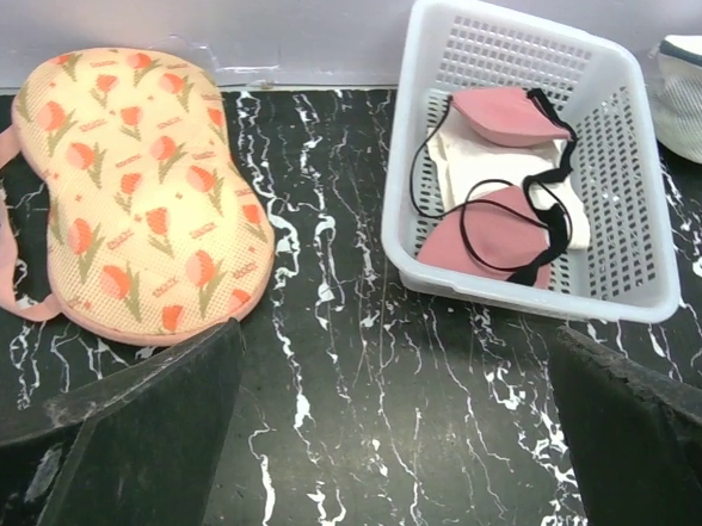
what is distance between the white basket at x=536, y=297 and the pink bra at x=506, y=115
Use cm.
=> 25.2 centimeters.
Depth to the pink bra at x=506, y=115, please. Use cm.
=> 55.7 centimeters.
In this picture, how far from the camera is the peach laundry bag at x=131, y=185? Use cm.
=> 44.4 centimeters.
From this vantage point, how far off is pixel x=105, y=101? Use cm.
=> 49.1 centimeters.
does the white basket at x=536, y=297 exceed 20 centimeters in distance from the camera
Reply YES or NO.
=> YES.
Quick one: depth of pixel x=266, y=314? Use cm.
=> 46.9 centimeters.
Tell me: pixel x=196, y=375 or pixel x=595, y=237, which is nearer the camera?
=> Pixel x=196, y=375.
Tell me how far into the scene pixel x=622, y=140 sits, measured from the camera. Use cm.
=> 52.0 centimeters.
